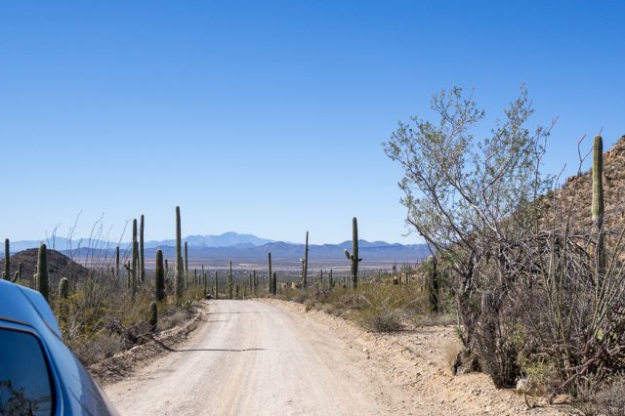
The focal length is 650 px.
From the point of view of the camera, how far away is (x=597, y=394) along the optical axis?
6.66 meters

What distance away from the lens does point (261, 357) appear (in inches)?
529

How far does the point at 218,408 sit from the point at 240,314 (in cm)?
1950

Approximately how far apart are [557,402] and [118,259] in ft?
58.6

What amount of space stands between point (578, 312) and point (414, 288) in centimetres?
1412

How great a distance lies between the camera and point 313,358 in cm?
1317

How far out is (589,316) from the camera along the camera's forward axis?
7.41 meters

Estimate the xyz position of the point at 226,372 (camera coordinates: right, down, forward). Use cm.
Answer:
(-156, 298, 1155)

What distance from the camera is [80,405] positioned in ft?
5.88

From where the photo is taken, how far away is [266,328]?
2058cm

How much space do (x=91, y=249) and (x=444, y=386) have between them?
37.8ft

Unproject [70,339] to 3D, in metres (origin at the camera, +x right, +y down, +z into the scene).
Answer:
(-4.74, 2.59, 12.72)

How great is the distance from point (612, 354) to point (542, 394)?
95cm

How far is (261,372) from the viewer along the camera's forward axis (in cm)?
1145

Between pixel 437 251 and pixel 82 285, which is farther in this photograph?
pixel 82 285

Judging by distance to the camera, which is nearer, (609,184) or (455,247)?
(455,247)

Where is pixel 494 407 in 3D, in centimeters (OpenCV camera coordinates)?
(221, 242, 761)

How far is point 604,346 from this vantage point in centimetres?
719

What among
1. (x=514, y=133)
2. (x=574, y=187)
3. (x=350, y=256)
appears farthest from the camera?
(x=350, y=256)

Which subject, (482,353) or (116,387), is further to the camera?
(116,387)

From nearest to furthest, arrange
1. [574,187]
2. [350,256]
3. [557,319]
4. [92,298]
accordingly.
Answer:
[557,319] < [574,187] < [92,298] < [350,256]

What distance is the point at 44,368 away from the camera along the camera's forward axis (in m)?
1.74

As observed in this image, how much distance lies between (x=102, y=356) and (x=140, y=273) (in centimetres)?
2473
